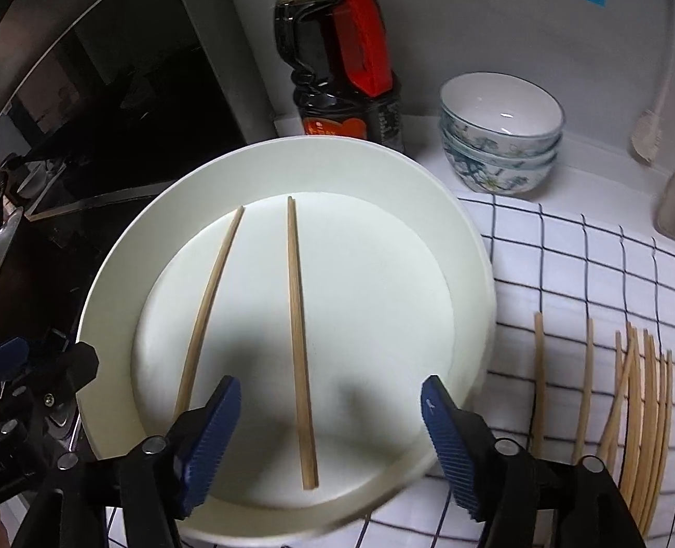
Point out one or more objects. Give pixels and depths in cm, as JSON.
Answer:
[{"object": "white basin", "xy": [464, 245], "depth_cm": 17.8}]

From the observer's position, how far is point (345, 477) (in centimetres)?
15.8

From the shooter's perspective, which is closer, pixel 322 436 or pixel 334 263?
pixel 322 436

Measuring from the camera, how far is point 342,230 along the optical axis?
0.261 metres

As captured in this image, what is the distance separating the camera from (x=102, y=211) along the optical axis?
17.59 inches

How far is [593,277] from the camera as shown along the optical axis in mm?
216

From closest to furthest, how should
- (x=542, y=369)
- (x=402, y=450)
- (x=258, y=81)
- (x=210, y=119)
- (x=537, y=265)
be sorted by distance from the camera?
(x=402, y=450)
(x=542, y=369)
(x=537, y=265)
(x=210, y=119)
(x=258, y=81)

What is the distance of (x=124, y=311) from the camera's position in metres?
0.237

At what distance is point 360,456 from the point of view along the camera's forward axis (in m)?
0.164

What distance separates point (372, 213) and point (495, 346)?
0.144 m

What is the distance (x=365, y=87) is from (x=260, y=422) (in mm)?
266

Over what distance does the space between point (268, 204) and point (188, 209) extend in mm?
77

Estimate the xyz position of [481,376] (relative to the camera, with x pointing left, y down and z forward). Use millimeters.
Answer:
(-63, 44, 125)

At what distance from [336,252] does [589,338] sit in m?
0.219

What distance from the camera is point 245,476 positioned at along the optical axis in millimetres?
166

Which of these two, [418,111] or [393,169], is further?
[418,111]

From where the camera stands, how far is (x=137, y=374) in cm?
21.9

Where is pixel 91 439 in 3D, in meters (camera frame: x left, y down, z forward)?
(0.154, 0.097, 0.134)
